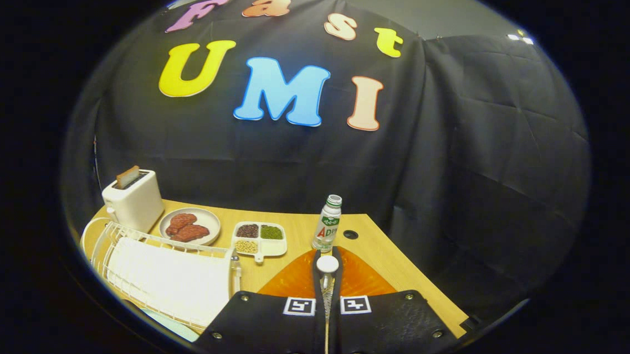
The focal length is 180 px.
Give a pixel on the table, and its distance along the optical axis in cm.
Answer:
[408,271], 37.9 cm

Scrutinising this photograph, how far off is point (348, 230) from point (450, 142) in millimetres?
619

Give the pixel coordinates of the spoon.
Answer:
(327, 264)

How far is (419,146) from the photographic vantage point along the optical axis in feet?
2.56

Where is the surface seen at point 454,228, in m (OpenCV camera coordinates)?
(0.550, 0.235, 0.537)

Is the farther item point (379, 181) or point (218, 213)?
point (379, 181)

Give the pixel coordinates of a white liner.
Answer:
(169,282)

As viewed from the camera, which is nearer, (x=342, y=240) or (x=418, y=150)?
(x=342, y=240)

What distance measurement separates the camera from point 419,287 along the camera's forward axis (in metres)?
0.31

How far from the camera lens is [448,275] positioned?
0.48 m

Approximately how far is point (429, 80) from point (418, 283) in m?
1.07

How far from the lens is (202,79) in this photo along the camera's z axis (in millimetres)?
497

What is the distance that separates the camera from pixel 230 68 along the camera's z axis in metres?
0.52

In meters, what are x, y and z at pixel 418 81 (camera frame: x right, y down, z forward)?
(0.555, -0.615, 0.745)

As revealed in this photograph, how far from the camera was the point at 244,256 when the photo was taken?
388 mm

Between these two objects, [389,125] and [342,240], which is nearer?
[342,240]

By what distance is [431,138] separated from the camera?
2.361 feet

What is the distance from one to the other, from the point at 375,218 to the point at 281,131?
69.8cm

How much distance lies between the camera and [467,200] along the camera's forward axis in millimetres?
495

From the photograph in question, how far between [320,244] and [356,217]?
29.0 centimetres
